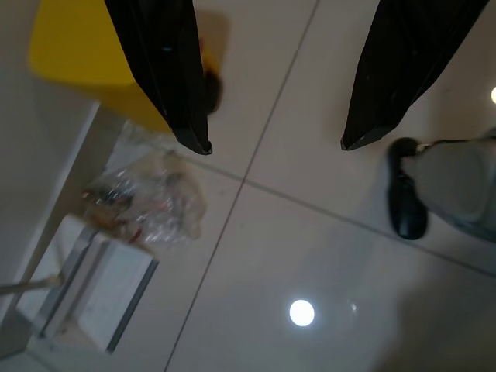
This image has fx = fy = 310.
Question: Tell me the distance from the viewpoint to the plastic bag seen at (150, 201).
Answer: About 0.636m from the camera.

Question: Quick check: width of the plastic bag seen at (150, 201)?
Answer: My estimate is 0.217m.

